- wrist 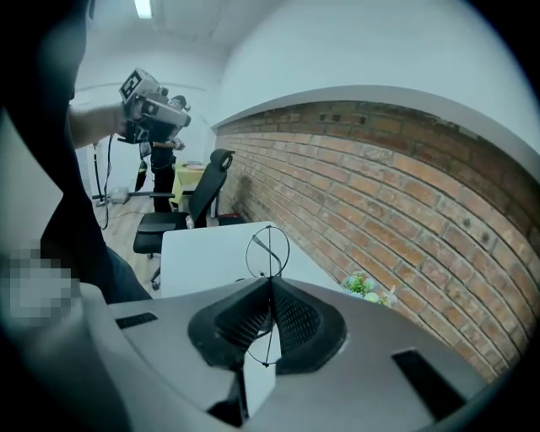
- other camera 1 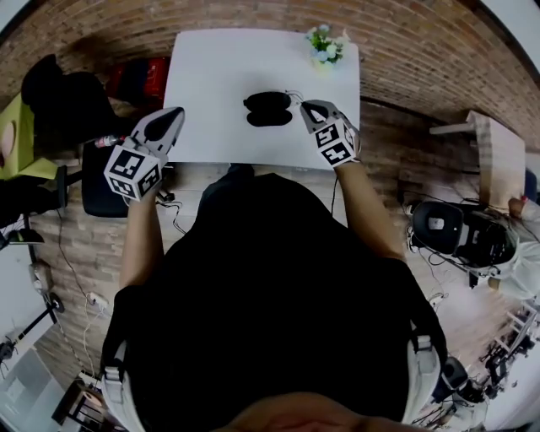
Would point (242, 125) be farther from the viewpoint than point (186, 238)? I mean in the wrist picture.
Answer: yes
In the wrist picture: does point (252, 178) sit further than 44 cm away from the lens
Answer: yes
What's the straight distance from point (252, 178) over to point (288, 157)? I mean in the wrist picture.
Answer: Somewhere around 42.0 cm.
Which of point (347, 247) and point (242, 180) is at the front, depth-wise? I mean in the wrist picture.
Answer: Point (347, 247) is closest.
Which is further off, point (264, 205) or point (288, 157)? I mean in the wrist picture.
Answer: That would be point (264, 205).
